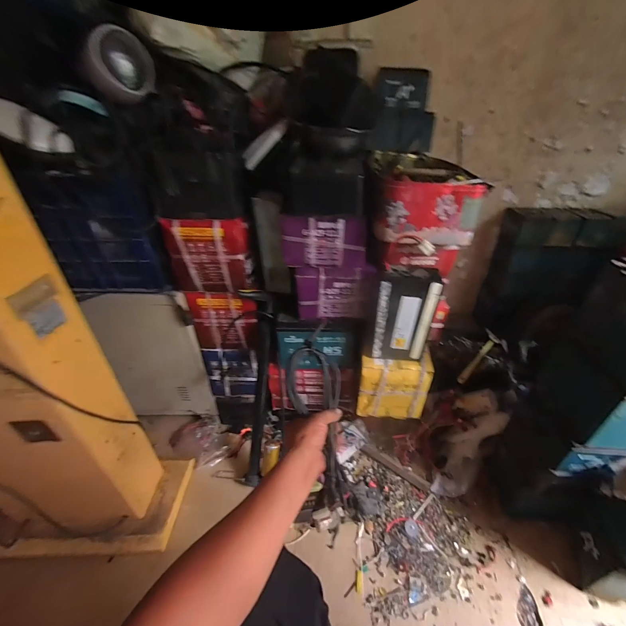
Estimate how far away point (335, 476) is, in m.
0.507
